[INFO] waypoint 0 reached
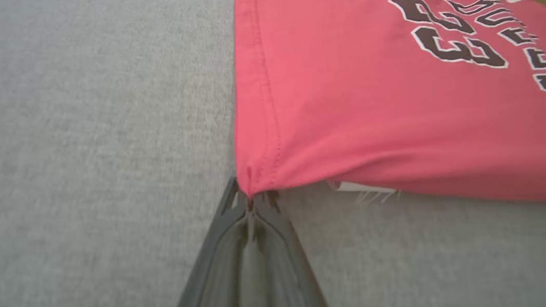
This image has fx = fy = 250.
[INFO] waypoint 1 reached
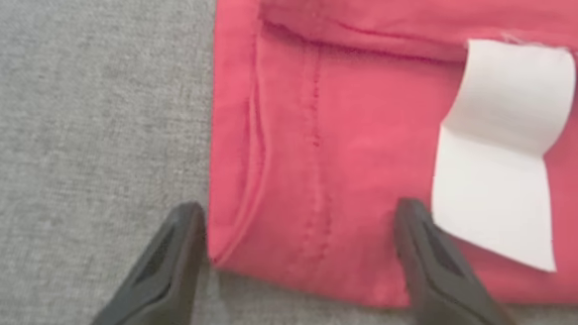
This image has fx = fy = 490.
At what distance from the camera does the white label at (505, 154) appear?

~0.11 m

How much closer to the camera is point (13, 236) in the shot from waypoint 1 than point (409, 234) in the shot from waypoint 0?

0.03 m

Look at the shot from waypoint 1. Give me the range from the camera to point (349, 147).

~0.11 m

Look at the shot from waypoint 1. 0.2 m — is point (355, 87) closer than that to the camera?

Yes

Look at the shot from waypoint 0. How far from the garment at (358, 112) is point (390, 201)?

~0.05 m

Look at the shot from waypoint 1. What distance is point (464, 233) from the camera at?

~0.10 m

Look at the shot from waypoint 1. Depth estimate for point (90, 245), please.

~0.09 m

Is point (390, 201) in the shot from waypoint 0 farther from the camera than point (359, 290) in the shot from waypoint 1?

Yes

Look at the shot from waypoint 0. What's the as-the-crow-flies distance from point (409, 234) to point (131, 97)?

~0.15 m

